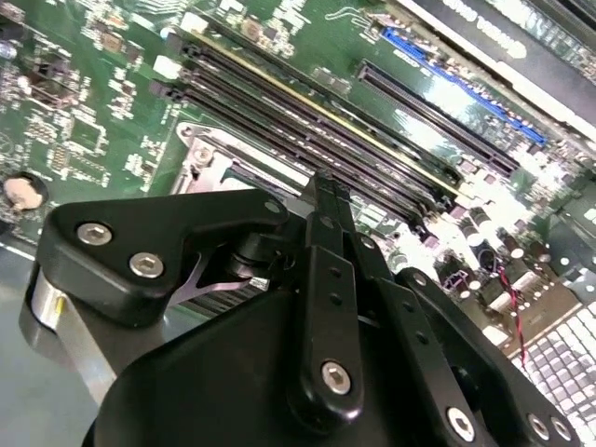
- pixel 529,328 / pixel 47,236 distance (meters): 0.226
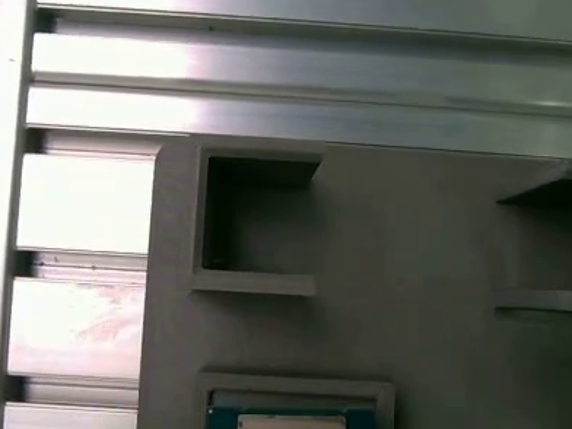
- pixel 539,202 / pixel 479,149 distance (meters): 0.027
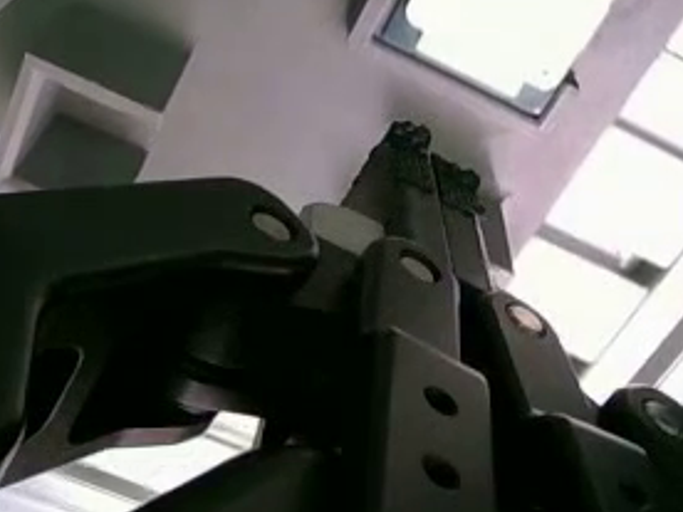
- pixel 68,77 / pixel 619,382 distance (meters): 0.196
